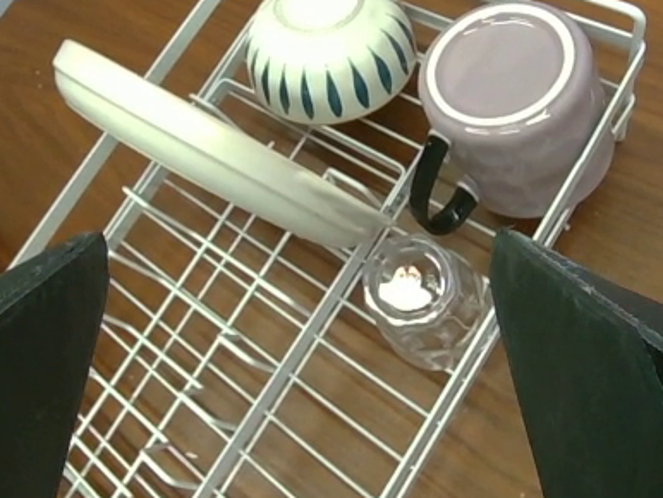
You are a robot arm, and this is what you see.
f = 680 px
> Relative to my gripper, is the dish rack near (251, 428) on the left or the right?
Left.
> What depth does the camera see the white bowl near (332, 40) at?
404 millimetres.
> Is the dish rack still farther away than 40 millimetres along the line the tool tip is pointing? Return a boolean.
True
> Determine how far the end effector tips are from the plate near (145, 117).
138 millimetres.
> Should the TCP slide left or right to align with the white bowl near (332, 40)?
Right.
